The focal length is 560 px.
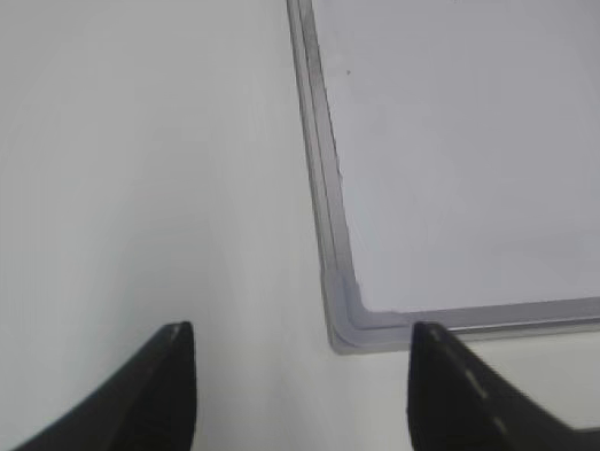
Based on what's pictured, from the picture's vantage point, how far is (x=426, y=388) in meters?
0.106

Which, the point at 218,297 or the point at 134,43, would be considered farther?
the point at 134,43

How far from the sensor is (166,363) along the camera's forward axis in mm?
98

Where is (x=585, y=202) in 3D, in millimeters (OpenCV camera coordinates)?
(187, -15, 380)

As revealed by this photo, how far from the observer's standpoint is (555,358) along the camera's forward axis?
336 millimetres

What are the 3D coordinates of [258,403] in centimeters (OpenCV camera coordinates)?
(-2.3, 10.0, 32.0)

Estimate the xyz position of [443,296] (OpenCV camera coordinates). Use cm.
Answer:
(8.7, 4.3, 34.9)

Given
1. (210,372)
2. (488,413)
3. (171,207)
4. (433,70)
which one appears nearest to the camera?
(488,413)

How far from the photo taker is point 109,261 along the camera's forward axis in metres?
0.355

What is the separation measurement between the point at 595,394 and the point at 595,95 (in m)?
0.216

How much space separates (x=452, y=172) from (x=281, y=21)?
18.5 centimetres

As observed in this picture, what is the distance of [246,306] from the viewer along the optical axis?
13.56 inches

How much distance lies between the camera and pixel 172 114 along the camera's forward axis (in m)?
0.408

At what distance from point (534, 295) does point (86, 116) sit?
1.066ft

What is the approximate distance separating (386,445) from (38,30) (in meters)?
0.394

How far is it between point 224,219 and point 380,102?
145 mm

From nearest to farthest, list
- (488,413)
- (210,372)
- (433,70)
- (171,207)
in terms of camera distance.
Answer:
(488,413) < (210,372) < (171,207) < (433,70)

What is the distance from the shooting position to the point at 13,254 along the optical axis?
1.166 ft

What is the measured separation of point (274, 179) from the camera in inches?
15.16

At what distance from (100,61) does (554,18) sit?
1.170ft

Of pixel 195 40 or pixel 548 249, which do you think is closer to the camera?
pixel 548 249

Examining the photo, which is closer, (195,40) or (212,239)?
(212,239)

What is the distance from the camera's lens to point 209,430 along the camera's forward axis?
12.30 inches
